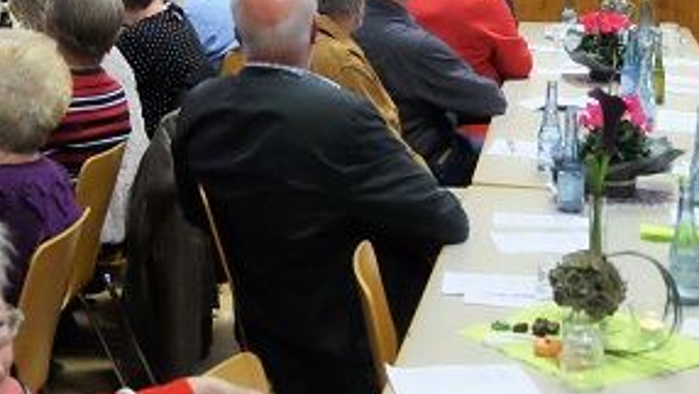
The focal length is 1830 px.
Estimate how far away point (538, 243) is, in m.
3.99
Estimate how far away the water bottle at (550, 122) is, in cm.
504.3
